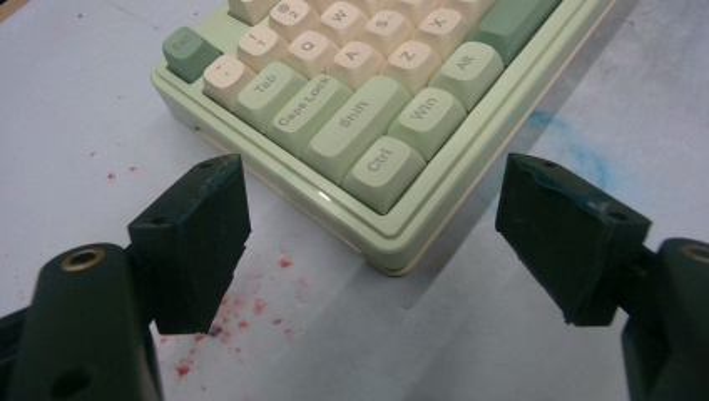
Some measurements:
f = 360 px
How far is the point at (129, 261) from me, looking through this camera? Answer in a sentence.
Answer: The depth is 7.1 centimetres.
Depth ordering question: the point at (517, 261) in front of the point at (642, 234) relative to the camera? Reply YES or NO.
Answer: NO.
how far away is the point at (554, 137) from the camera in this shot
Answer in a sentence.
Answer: Its depth is about 13.4 centimetres.
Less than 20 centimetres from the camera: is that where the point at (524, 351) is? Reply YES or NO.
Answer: YES.
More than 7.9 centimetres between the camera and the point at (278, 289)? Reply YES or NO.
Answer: YES.
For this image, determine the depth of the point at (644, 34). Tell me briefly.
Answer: 14.5 centimetres.
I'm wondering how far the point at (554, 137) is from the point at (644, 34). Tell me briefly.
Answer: Best guess: 6.2 centimetres.
